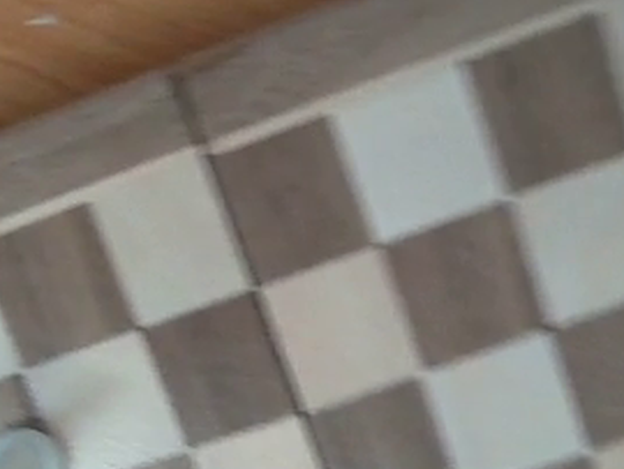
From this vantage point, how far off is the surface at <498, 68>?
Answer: 19.6 centimetres
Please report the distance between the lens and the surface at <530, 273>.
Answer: 20.0 centimetres
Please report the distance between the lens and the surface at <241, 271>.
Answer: 20.2 centimetres
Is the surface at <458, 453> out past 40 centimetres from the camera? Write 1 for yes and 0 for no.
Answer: 0
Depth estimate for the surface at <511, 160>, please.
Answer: 19.8 centimetres
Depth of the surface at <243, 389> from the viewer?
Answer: 20.5 centimetres
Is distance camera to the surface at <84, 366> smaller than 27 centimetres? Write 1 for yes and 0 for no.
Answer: 1
